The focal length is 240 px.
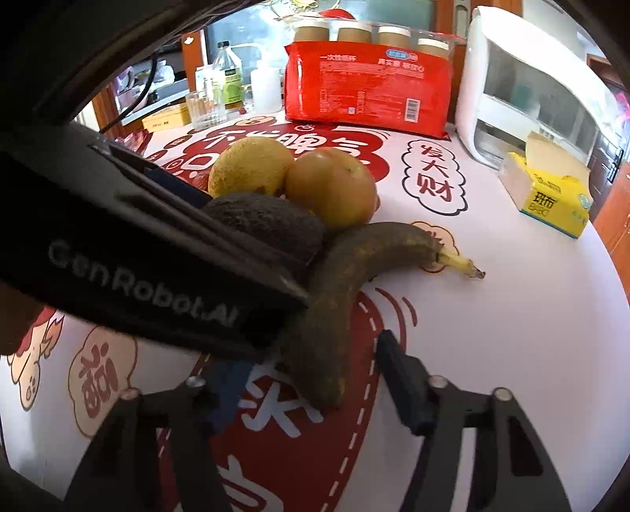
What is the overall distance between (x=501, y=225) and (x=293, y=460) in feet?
0.896

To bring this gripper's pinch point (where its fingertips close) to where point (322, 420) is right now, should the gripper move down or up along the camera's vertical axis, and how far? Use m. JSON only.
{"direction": "down", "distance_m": 0.036}

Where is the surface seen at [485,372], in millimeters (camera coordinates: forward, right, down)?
(110, 103, 61)

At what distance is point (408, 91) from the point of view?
28.8 centimetres

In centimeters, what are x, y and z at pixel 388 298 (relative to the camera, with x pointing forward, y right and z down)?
(14.6, 4.5, 1.7)

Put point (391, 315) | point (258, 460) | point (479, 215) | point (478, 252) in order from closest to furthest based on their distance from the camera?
1. point (258, 460)
2. point (391, 315)
3. point (478, 252)
4. point (479, 215)

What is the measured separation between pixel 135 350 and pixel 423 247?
20.2 cm

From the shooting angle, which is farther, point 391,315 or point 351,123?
point 351,123

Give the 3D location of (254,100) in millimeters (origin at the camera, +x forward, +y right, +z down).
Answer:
(421, -137, -377)

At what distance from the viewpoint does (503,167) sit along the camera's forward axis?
254 millimetres

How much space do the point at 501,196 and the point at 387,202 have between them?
0.602 feet

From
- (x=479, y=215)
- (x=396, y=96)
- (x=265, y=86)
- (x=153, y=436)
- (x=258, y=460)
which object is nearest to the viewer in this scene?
(x=153, y=436)

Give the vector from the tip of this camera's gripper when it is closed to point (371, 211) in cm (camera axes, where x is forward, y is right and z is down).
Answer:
(2.7, 3.6, -7.7)

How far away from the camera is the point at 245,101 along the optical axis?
1.481 ft

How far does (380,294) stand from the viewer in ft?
0.487

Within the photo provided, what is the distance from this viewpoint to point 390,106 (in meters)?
0.314

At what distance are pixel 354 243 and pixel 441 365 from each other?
87 millimetres

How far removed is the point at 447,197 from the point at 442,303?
0.460 feet

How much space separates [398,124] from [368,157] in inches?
5.62

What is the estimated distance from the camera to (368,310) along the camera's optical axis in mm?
141

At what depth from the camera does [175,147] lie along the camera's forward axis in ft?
1.128

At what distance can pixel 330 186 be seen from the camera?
13.9 cm

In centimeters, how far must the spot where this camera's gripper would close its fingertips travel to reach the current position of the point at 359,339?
2.3

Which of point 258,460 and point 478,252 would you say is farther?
point 478,252

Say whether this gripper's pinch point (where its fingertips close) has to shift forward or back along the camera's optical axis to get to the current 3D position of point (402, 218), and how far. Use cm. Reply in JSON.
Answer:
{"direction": "forward", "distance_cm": 6.7}

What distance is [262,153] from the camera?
0.147m
